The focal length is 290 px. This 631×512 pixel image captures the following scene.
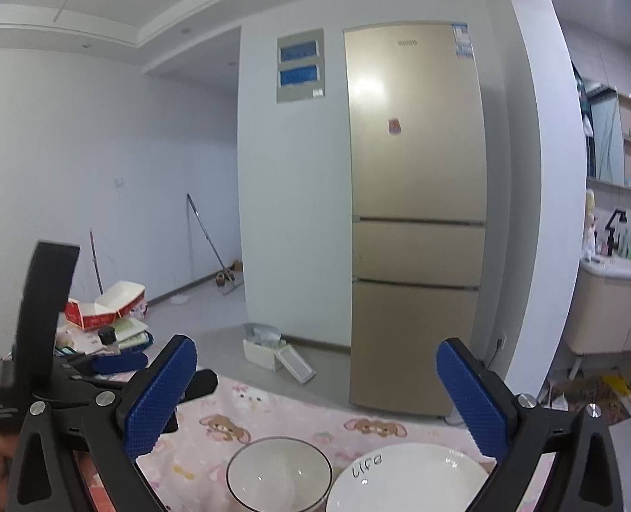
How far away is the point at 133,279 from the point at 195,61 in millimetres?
2214

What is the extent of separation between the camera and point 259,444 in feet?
0.969

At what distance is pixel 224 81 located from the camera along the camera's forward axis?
279.0cm

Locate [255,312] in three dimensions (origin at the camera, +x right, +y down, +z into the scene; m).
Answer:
(-0.454, 0.428, 2.089)

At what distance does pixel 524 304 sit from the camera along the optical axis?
0.988 metres

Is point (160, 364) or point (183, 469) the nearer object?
point (160, 364)

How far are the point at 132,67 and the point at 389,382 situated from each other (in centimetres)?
329.0

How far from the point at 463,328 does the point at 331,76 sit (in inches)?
60.17

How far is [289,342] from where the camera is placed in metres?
2.030

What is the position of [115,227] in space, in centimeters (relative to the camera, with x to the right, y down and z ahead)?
(-180.9, -25.7, 211.3)

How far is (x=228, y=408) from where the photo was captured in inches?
16.58

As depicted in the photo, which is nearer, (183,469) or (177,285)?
(183,469)

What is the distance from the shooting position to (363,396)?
4.172 ft

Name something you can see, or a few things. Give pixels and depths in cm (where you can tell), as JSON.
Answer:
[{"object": "white bowl", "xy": [279, 475], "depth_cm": 29.4}, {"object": "white plate", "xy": [408, 498]}, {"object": "fridge", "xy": [415, 224], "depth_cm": 101.0}]

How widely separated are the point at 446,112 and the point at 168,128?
2719 mm

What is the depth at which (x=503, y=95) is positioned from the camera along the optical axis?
113.4 centimetres

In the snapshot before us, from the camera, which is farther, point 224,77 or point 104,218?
point 224,77

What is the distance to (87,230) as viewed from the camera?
1.845 metres
